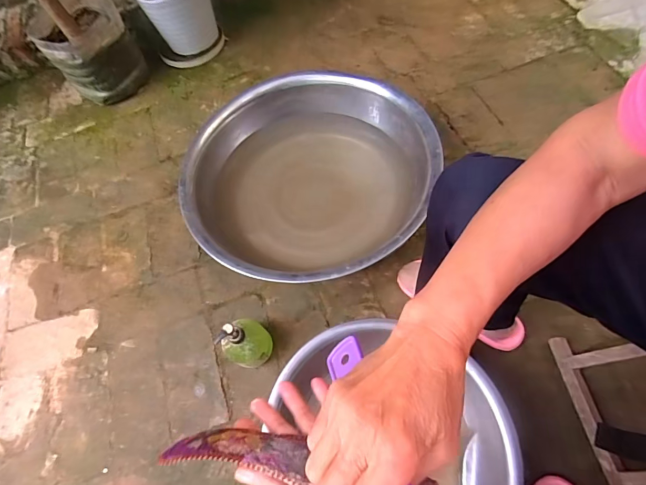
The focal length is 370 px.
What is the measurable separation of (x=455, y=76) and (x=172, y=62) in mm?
854

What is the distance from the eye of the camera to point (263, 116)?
90.8cm

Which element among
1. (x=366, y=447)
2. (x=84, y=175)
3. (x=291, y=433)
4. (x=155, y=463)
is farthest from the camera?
(x=84, y=175)

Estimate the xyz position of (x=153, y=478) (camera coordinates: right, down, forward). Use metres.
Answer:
(-0.311, 0.430, 0.673)

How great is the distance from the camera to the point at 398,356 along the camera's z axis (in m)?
0.265

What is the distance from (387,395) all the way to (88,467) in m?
0.735

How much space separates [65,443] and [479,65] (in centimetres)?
131.1

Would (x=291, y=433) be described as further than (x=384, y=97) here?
No

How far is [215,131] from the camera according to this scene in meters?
0.860

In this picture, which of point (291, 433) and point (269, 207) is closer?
point (291, 433)

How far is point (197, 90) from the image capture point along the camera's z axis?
43.61 inches

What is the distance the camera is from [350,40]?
1145mm

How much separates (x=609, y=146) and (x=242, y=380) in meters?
0.679

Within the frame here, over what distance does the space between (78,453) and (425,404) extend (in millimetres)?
769

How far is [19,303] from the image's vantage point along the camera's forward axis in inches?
33.46

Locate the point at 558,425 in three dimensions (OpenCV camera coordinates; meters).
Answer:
(0.404, 0.315, 0.659)

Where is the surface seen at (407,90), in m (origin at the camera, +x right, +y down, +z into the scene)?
(0.227, -0.413, 1.027)

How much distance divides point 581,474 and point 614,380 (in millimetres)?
172

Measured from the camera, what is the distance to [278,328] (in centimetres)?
78.1

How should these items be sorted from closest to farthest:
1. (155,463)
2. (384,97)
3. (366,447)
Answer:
1. (366,447)
2. (155,463)
3. (384,97)

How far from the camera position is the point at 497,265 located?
288mm

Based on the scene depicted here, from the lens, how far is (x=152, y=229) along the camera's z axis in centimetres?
91.7
